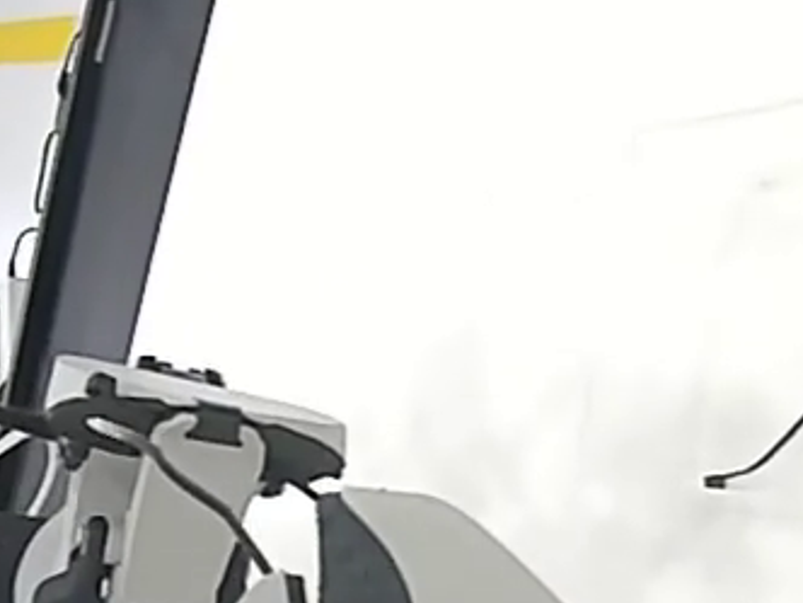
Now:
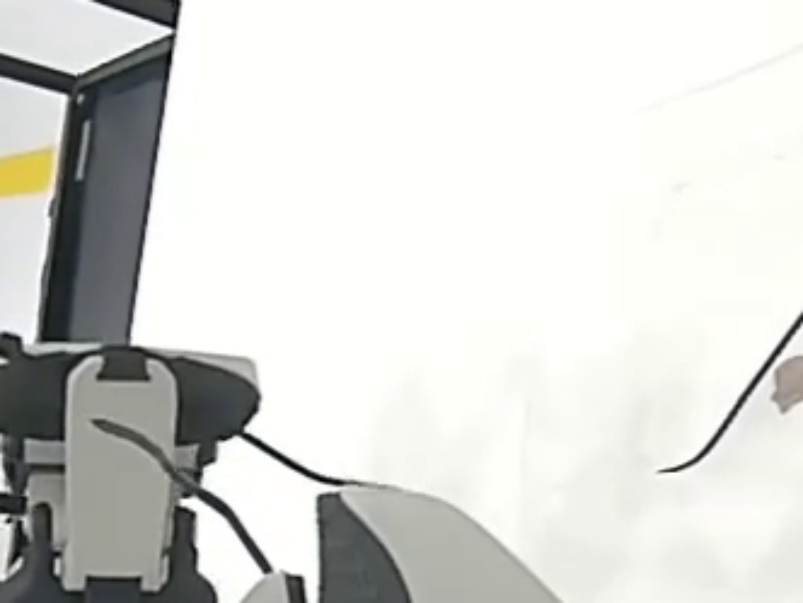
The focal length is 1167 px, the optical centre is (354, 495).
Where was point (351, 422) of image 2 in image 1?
[388, 364]
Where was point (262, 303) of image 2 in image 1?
[302, 228]
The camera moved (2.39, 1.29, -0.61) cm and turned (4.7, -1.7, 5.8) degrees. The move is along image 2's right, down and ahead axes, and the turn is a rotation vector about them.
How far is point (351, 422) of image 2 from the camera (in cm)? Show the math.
In image 1: (388, 364)
Lens distortion: small
With the camera's turn undone = (388, 364) rotated by (-4.7, 1.7, -5.8) degrees = (414, 456)
Disparity in x = 414 − 351 = 63 px
Pixels from centre = 414 − 354 = 60 px
Depth = (focal length × move right − pixels from centre × move ahead) / disparity = (1167 × 2.39 − 60 × (-0.61)) / 63 = (2789.13 − (-36.6)) / 63 = 2825.73 / 63 = 44.9 cm
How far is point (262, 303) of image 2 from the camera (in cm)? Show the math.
In image 1: (302, 228)
Lens distortion: small
With the camera's turn undone = (302, 228) rotated by (-4.7, 1.7, -5.8) degrees = (316, 332)
Disparity in x = 316 − 262 = 54 px
Pixels from centre = 316 − 354 = -38 px
Depth = (focal length × move right − pixels from centre × move ahead) / disparity = (1167 × 2.39 − (-38) × (-0.61)) / 54 = (2789.13 − 23.18) / 54 = 2765.95 / 54 = 51.2 cm
